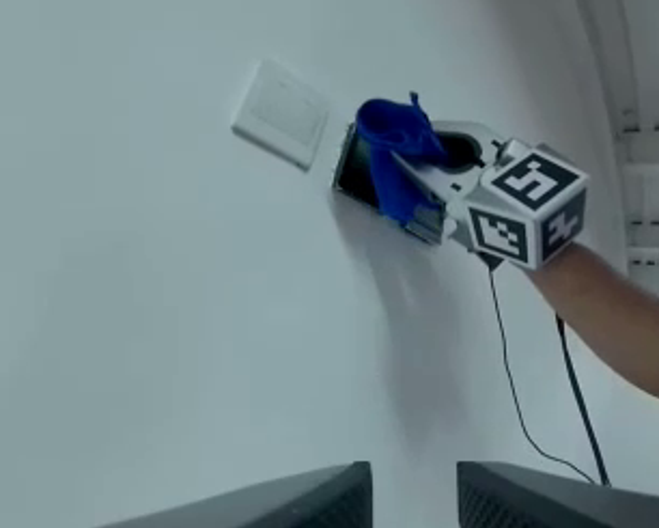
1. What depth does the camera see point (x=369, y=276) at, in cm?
40 cm
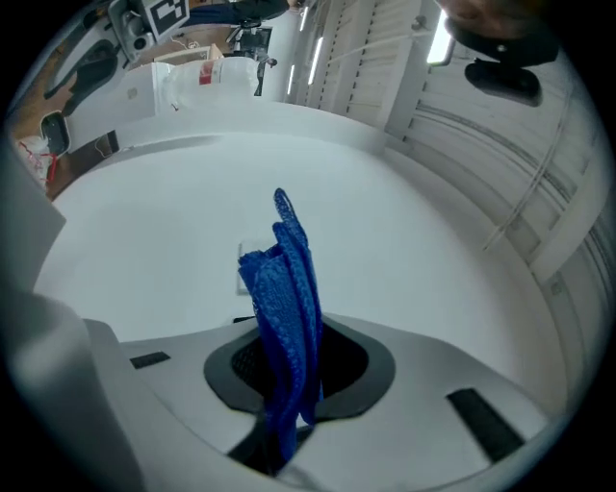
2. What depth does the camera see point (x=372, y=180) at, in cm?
62 cm
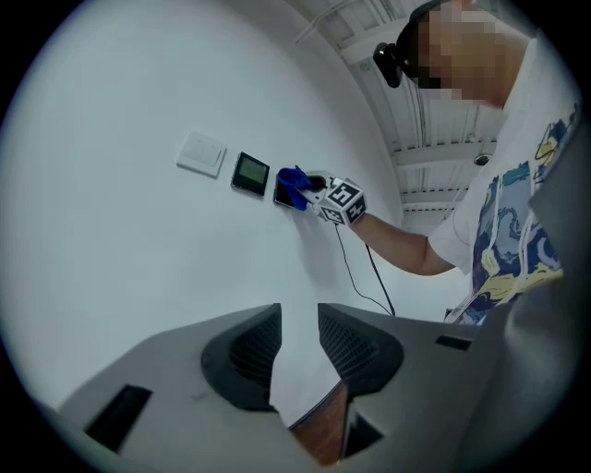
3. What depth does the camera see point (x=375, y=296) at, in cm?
106 cm
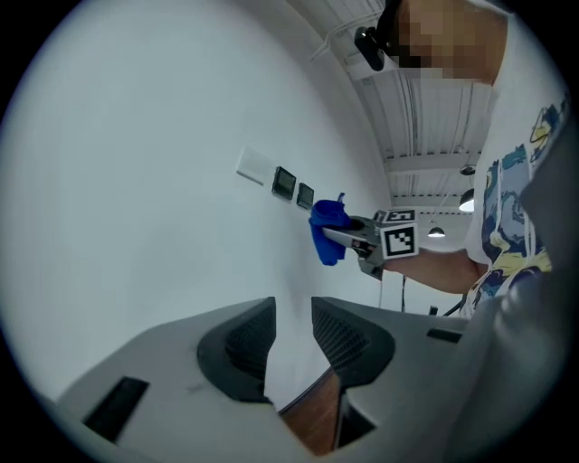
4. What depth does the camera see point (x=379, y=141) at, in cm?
179 cm
